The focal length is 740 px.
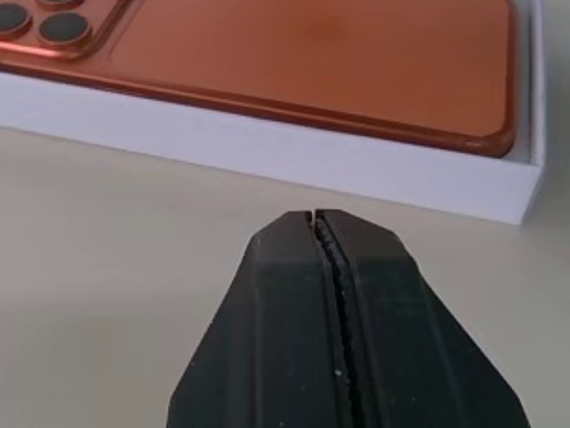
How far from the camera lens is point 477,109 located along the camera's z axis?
19.3 cm

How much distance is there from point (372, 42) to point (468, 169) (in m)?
0.05

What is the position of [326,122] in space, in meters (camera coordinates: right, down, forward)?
(0.010, -0.024, 0.190)

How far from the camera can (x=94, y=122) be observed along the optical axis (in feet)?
0.67

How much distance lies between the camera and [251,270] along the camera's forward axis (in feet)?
0.26

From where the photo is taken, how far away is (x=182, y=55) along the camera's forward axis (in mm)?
203

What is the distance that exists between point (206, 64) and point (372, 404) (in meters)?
0.15

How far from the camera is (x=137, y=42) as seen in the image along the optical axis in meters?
0.21

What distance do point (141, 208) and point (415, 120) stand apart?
0.248ft

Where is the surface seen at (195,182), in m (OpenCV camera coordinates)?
(-0.025, -0.009, 0.204)

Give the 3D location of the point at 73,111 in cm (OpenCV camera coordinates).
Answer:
(-5.9, -2.9, 20.3)

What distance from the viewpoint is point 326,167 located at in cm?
19.6

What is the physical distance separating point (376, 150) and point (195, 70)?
2.12 inches

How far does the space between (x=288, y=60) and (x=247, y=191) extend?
0.125 ft

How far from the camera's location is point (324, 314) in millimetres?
71

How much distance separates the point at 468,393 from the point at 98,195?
15.1 centimetres

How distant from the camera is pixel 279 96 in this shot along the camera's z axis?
193 millimetres

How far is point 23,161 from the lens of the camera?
206mm
